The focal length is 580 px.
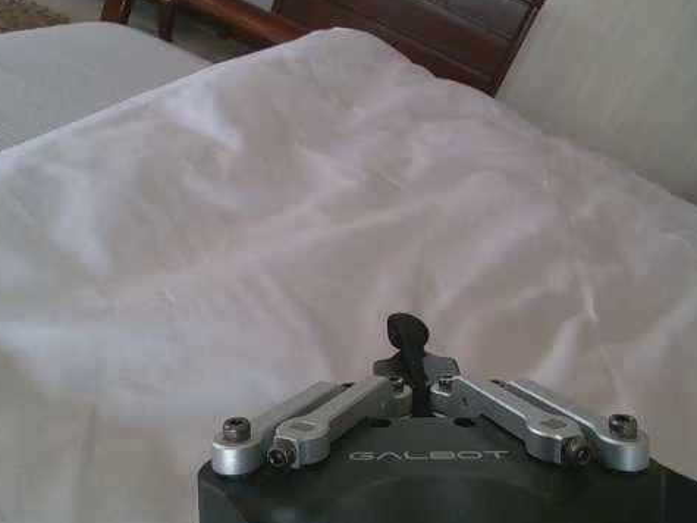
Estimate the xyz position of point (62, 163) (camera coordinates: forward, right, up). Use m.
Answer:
(0.387, -0.188, 0.065)

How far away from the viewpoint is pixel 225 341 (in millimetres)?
326

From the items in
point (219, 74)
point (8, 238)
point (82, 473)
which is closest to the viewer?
point (82, 473)

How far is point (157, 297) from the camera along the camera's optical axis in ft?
1.08

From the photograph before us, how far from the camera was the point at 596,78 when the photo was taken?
3.03 meters

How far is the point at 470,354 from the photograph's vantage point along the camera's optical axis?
0.42m

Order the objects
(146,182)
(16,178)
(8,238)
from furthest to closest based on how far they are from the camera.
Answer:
(146,182)
(16,178)
(8,238)

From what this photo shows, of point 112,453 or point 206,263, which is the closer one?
point 112,453

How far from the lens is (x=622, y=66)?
9.774ft

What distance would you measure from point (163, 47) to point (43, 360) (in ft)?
3.83

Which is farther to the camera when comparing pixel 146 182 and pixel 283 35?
pixel 283 35

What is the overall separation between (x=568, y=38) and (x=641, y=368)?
2.93m

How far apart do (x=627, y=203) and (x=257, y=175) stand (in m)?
0.73

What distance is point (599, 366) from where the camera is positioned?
0.47m

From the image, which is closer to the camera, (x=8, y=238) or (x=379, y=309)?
(x=8, y=238)

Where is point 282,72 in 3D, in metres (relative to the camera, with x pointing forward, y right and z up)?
(0.780, -0.089, 0.256)

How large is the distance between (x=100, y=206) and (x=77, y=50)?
86.2cm

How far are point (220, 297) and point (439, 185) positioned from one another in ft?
1.31

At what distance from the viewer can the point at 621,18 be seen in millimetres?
2880

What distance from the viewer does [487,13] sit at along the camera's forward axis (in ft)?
8.43

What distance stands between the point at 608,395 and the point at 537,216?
0.32 m

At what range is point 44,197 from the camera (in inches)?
13.98

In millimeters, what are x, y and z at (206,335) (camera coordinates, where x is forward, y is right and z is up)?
(323, -78, -40)
